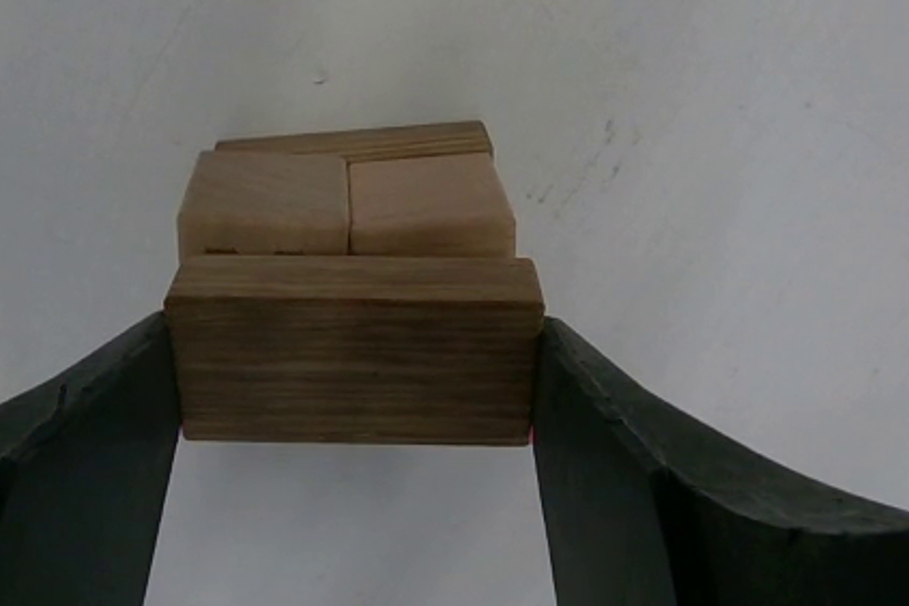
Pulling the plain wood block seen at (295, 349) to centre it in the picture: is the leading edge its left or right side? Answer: Right.
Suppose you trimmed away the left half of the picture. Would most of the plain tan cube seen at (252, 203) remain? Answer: No.
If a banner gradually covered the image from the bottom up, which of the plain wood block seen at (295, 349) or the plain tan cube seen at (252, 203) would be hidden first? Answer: The plain wood block.
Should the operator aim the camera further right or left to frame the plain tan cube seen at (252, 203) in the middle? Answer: Left.
